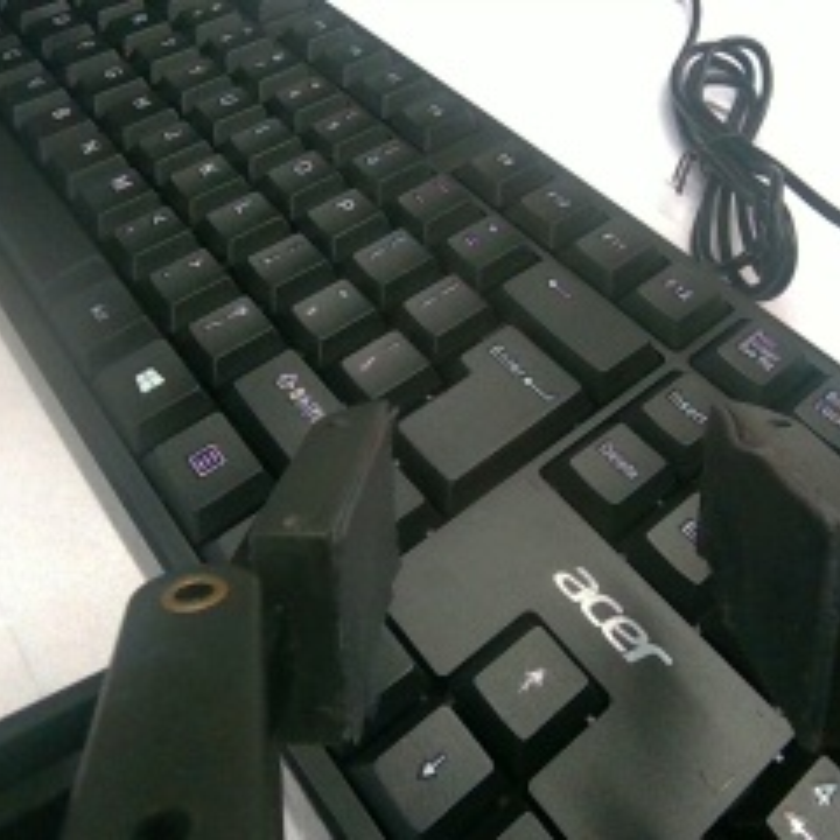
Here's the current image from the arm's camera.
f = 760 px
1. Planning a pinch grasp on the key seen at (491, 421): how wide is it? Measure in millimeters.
20 mm.
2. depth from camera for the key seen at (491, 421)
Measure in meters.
0.143 m.
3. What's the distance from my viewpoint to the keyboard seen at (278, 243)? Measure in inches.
6.7 in.
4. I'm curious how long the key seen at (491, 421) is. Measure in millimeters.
35 mm.
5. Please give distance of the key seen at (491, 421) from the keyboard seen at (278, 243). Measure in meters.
0.068 m.
